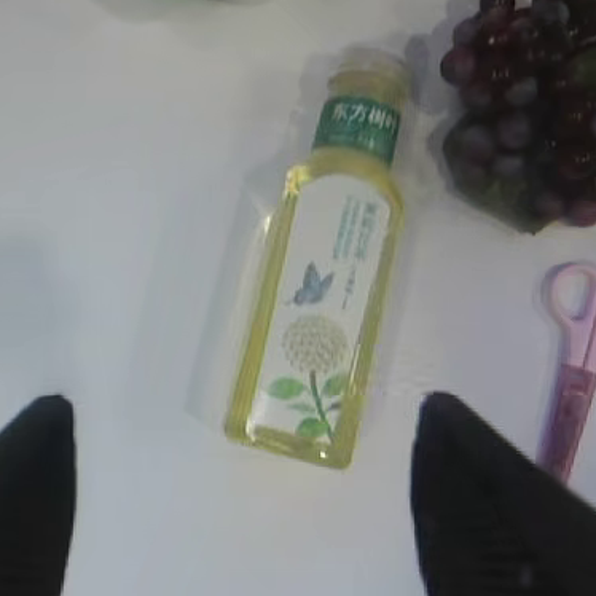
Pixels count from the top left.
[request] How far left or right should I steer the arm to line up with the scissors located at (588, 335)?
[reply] Right: 183 millimetres
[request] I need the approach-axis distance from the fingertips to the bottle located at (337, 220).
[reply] Roughly 239 millimetres
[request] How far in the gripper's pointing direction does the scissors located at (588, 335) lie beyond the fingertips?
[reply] Roughly 267 millimetres
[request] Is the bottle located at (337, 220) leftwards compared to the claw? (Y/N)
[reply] N
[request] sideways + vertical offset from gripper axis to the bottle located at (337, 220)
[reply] Right: 45 millimetres / down: 47 millimetres
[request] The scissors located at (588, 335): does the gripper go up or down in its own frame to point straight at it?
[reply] Down
